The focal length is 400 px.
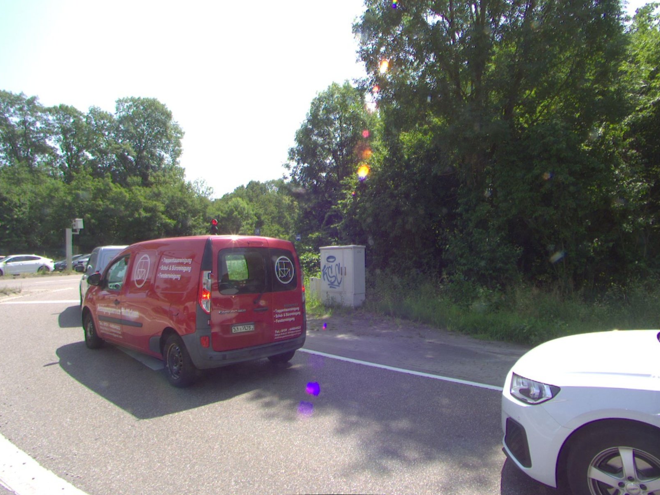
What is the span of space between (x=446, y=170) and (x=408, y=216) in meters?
2.10

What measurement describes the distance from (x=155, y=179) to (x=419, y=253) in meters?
57.2

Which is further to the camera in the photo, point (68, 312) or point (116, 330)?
point (68, 312)

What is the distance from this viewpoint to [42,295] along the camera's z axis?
15088mm

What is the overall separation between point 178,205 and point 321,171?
43.3 meters

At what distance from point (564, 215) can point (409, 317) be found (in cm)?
546

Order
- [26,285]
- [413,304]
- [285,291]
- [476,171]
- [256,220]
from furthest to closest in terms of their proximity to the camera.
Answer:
[256,220], [26,285], [476,171], [413,304], [285,291]

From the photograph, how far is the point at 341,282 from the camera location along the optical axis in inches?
432

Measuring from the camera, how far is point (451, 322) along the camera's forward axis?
8.52 m

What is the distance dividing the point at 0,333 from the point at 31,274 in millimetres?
20382

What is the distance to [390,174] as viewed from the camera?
498 inches

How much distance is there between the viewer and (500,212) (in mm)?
11033

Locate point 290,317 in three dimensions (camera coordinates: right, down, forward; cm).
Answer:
(-52, 89, 535)

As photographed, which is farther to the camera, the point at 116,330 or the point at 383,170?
the point at 383,170

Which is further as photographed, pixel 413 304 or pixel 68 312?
pixel 68 312

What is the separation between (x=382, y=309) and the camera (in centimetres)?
1001

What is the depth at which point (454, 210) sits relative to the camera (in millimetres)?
13669

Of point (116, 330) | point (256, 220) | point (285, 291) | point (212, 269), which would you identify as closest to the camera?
point (212, 269)

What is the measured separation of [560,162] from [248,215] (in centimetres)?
5985

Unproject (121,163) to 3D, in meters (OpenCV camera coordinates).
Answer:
(-31.60, -12.19, 62.15)

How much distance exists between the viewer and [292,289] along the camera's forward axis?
539cm

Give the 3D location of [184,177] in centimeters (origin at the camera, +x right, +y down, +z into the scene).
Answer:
(-2629, -1223, 7396)

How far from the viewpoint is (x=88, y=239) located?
4780cm
